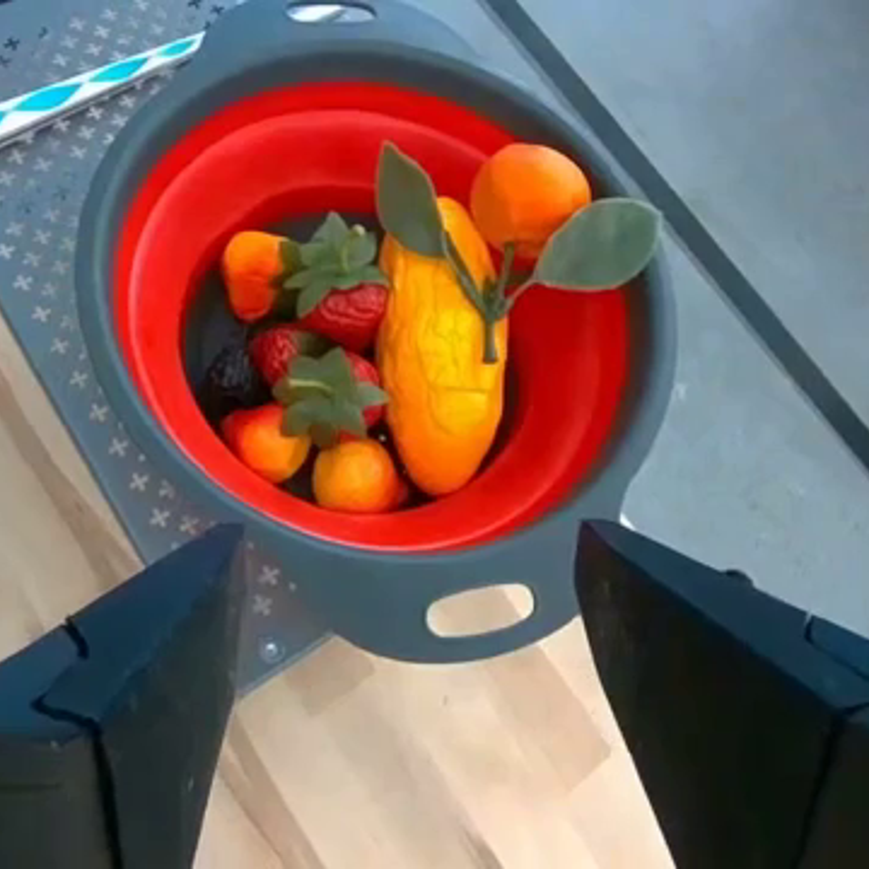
Would packing the orange fruit at pixel <529, 184> away shrink the tally of items right of the gripper in the camera's view? -> yes
Which half of the photo, left or right, would you crop off to keep the part of the red bowl at pixel <271, 165>? -> right
If a vertical line through the gripper splits the frame and I delete the piece holding the orange fruit at pixel <529, 184>, is it the left or right piece that gets deleted? -> right
Which side of the frame, left or right, holds the red bowl at pixel <271, 165>? -> left
